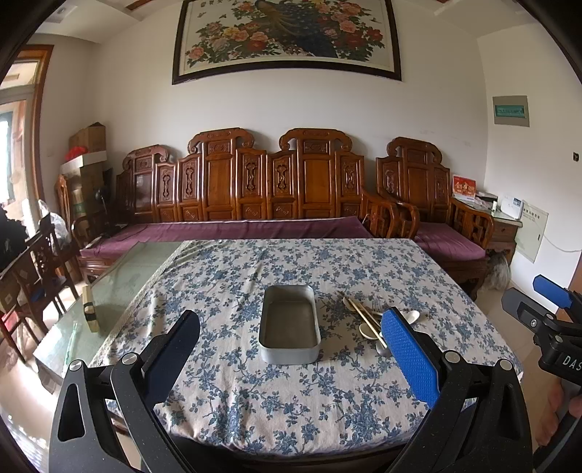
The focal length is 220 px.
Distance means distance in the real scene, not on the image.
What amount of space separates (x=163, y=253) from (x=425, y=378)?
99.8cm

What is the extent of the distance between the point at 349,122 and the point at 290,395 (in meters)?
1.672

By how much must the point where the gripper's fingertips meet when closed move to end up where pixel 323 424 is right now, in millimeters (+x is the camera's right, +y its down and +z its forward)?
(55, 262, 156)

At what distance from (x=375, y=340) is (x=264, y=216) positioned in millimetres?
1275

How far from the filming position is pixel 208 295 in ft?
2.005

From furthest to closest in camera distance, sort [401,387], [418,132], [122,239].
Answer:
1. [418,132]
2. [122,239]
3. [401,387]

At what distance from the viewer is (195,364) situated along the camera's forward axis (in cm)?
39.5

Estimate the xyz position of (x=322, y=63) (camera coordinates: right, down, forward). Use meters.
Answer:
(0.234, -1.362, 1.224)

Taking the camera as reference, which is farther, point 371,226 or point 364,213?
point 364,213

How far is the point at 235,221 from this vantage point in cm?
154.0

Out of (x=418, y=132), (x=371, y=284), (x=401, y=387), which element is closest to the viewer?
(x=401, y=387)

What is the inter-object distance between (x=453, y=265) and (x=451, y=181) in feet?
3.024

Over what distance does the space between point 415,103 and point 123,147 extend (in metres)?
2.546

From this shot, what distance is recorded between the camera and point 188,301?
0.584m

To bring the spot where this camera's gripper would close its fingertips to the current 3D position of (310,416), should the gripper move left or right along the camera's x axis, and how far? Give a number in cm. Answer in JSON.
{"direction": "right", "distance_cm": 3.5}

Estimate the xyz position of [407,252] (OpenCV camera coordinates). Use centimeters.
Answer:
(49.1, 2.0, 85.2)

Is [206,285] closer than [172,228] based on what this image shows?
Yes

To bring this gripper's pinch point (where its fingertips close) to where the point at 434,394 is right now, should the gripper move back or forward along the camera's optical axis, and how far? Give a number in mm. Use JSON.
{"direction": "back", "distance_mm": 76}

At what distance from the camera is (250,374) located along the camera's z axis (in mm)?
385

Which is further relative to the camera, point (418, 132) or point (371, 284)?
point (418, 132)

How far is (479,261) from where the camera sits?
1.053 meters

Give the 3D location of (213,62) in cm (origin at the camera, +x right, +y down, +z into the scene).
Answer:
(-59.4, -142.4, 120.7)

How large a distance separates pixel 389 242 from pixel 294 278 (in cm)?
50.4

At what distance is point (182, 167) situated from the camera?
1.521 m

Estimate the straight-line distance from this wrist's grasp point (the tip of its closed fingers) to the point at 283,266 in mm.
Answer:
634

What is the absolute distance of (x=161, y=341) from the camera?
0.261ft

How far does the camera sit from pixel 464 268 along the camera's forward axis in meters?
1.061
